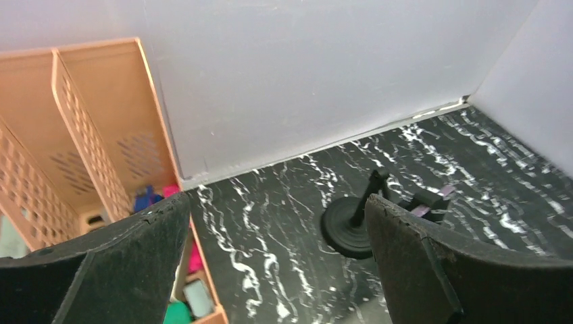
Is 21 cm more than the distance from the fingertips to the round stand at column 346, row 239? Yes or no? no
